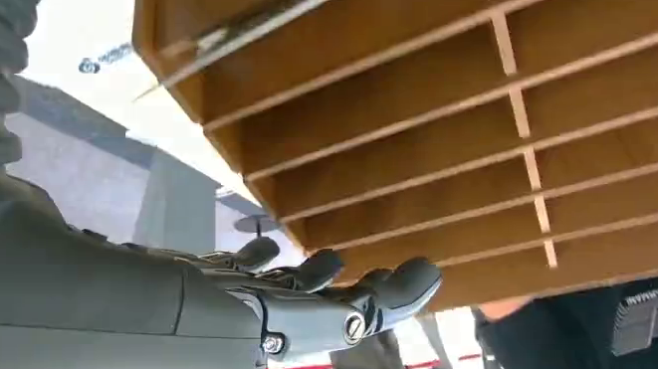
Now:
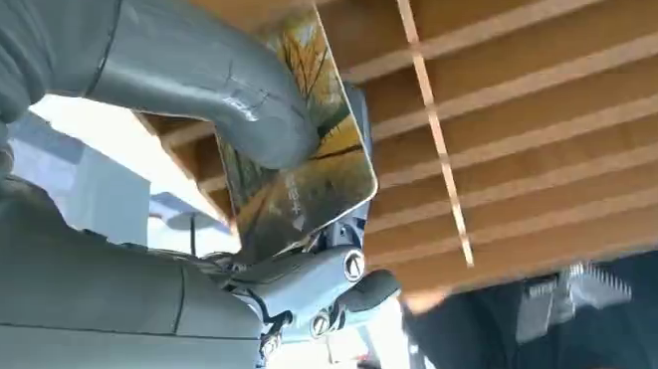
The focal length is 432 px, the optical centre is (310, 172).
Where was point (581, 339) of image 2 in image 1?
out of view
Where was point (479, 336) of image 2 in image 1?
[566, 347]
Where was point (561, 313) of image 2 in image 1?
out of view
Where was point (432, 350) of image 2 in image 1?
[512, 360]
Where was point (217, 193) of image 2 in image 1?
[267, 184]
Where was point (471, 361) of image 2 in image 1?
out of view
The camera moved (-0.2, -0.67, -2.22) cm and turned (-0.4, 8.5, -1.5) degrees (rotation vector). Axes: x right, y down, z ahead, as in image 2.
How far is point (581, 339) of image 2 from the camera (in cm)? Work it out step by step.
Match in image 1: out of view, so can't triangulate
Depth by eye ≈ 71.9 cm
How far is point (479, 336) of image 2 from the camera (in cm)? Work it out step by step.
Match in image 1: (566, 347)
Lens distortion: small
Without the rotation = (566, 347) rotated by (0.4, -8.5, 1.5) degrees = (481, 337)
Shift in x = 481 − 479 = 2 px, too small to triangulate
Depth by eye ≈ 76.4 cm
